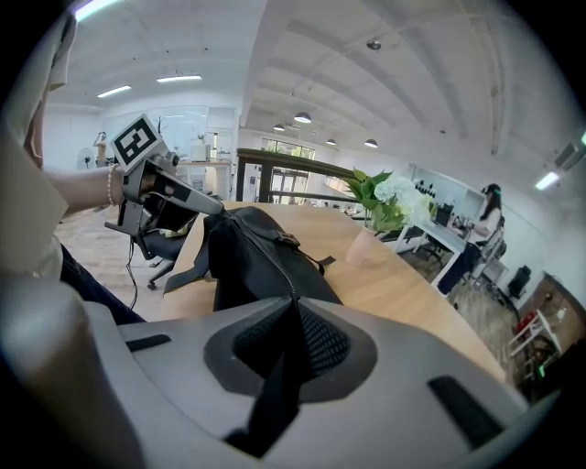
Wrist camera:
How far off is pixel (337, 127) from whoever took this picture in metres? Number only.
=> 4.99
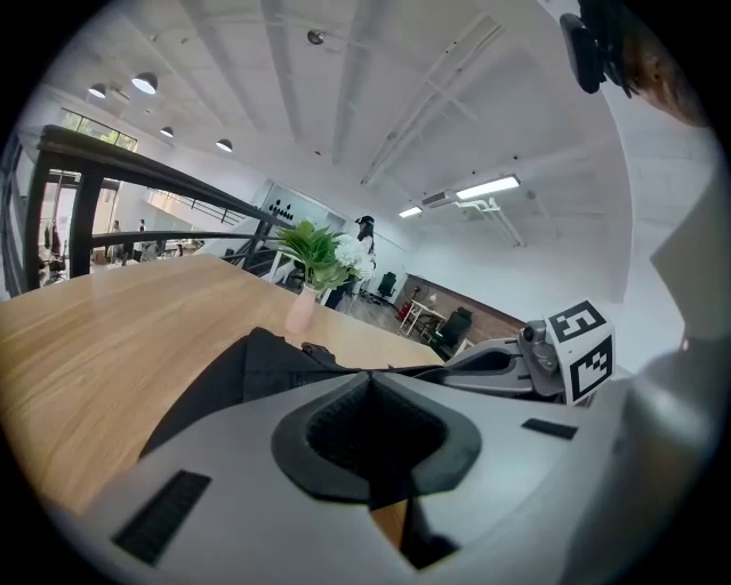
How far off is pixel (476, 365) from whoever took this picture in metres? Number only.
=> 0.19
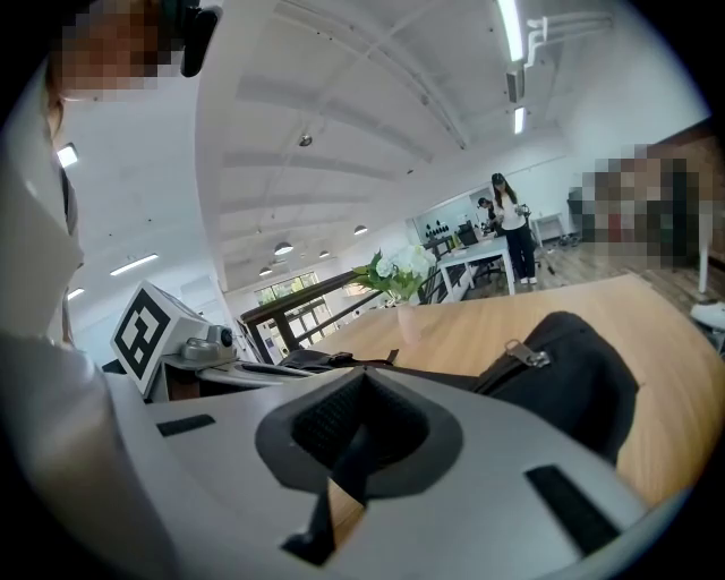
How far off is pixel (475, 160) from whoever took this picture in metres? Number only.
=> 3.83
